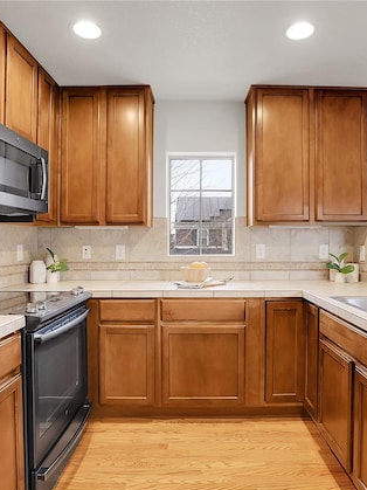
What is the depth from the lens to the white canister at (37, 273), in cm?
278.5
